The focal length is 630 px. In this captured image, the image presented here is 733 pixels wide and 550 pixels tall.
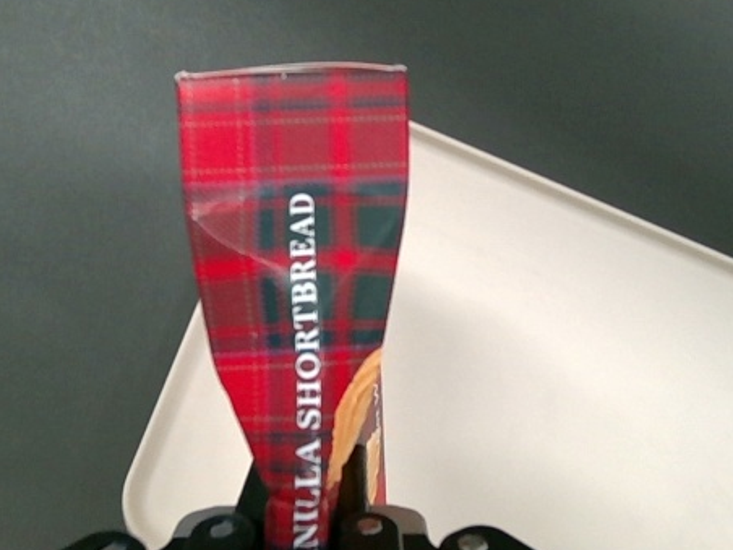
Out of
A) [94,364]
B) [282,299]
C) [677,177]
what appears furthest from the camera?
[677,177]

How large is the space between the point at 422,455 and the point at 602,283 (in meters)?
0.14

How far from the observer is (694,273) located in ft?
1.19

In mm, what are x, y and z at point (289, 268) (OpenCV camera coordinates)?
(-14, -1, 110)

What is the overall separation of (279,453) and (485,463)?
262 millimetres

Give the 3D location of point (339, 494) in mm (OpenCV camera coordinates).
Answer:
(-6, 45, 129)

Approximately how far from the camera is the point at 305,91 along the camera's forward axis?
0.348ft

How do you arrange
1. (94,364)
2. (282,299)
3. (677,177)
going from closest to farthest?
(282,299), (94,364), (677,177)

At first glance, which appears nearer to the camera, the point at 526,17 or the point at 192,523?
the point at 192,523

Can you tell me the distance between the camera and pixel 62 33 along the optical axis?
0.33 metres

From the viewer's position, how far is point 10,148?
1.088 ft

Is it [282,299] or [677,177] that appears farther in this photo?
[677,177]

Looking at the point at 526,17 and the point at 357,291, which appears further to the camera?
the point at 526,17

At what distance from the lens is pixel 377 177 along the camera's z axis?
10.8 cm

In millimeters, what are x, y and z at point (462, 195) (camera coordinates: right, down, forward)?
(53, -44, 351)

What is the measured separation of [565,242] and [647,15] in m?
0.14

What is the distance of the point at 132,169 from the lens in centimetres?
33.7

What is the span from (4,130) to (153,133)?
7.9 cm

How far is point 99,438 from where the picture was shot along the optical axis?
1.102 feet

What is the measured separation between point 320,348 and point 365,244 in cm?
2.0

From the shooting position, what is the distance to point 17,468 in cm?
33.2

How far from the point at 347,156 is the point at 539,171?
0.27 meters

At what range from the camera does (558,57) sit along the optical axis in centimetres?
35.5
